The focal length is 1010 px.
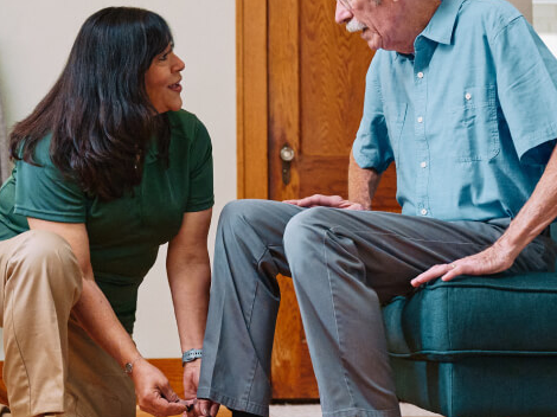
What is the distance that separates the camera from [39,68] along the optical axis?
3747mm

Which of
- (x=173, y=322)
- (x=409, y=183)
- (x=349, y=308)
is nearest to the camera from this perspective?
(x=349, y=308)

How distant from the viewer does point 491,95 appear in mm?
1870

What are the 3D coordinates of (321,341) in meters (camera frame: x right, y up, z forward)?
(0.07, -0.22, 1.69)

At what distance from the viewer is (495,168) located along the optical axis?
1.86m

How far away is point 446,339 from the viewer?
1.67m

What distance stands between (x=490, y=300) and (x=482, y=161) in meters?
0.31

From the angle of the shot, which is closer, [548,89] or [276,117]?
[548,89]

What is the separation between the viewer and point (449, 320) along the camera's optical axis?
1.67 m

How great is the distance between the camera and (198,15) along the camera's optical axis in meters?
3.79

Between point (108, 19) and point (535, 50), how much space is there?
33.1 inches

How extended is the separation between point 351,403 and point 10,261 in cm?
66

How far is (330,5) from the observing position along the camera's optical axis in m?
3.85

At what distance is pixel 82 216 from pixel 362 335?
0.62 meters

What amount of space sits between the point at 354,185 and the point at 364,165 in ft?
0.16

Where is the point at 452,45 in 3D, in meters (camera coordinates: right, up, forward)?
(0.33, 0.31, 1.93)

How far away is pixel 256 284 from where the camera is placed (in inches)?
72.0

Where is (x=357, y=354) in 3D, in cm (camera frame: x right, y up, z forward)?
(13, -24, 167)

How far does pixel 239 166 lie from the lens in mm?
3772

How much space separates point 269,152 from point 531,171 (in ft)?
6.53

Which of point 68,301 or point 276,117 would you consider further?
point 276,117

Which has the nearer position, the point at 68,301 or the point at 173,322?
the point at 68,301

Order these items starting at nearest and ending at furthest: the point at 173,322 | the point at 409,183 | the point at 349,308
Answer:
the point at 349,308 < the point at 409,183 < the point at 173,322
